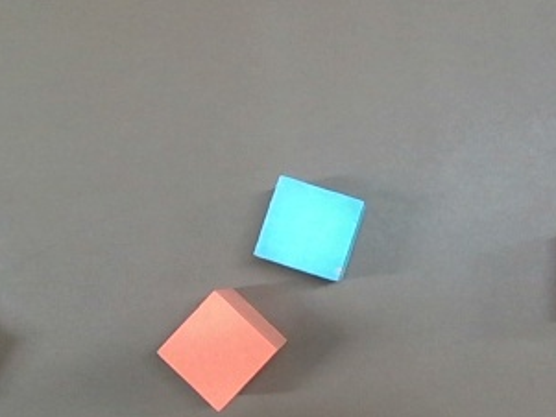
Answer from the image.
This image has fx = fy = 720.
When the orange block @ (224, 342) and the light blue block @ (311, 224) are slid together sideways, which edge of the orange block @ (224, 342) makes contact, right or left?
right
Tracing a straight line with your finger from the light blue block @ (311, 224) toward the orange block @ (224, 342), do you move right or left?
left
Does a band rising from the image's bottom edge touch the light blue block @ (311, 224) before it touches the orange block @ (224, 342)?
no
